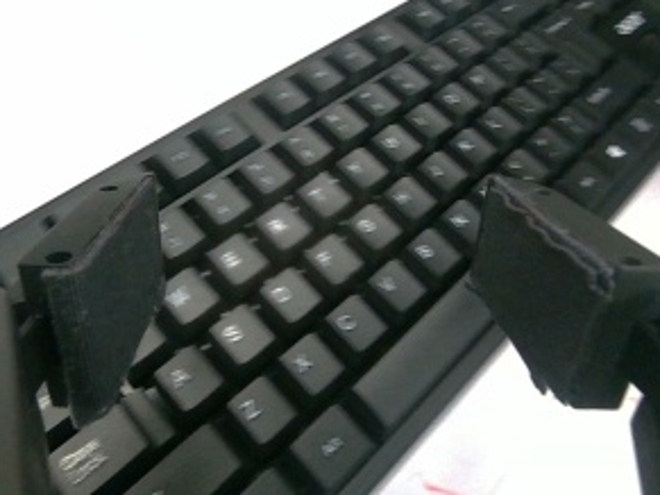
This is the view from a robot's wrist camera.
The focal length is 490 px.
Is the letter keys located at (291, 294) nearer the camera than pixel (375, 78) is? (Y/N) Y
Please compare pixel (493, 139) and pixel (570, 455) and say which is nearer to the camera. Pixel (570, 455), by the look of it.
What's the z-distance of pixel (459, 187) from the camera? It's about 18.2 cm away.
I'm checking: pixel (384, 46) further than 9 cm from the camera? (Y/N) Y
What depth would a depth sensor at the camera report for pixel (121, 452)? About 11.7 cm from the camera.
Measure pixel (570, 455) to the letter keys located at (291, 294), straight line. Best guess: 10.2 cm.
